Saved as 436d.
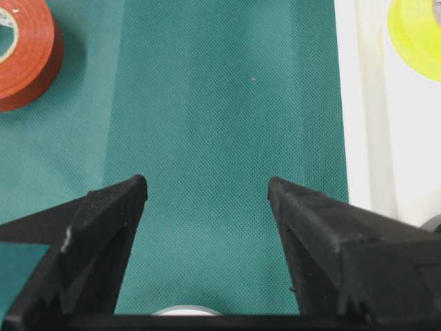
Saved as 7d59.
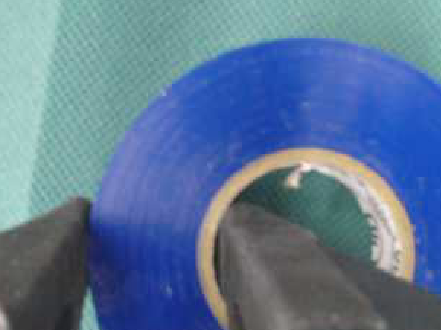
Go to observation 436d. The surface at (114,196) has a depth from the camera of 12.2 cm.
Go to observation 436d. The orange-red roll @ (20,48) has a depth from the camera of 24.3 cm.
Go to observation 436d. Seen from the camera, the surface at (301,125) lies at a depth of 26.1 cm.
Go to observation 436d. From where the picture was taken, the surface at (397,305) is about 7.9 cm away.
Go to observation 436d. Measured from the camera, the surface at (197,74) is 26.5 cm away.
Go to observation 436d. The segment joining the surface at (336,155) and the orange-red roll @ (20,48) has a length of 18.5 cm.
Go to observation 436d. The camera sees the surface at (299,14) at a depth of 27.3 cm.
